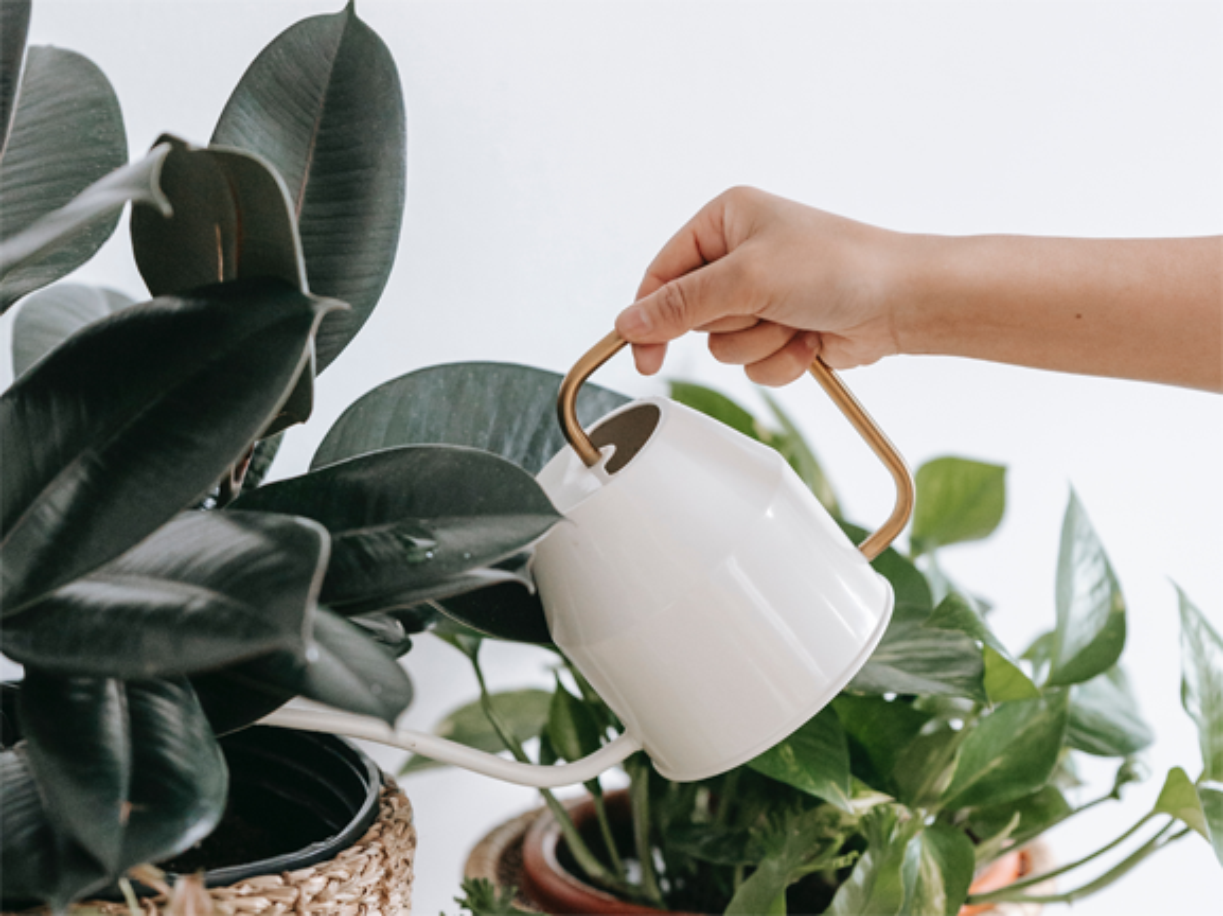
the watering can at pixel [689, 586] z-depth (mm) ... 599
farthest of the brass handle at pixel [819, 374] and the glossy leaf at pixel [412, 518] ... brass handle
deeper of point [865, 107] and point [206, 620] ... point [865, 107]
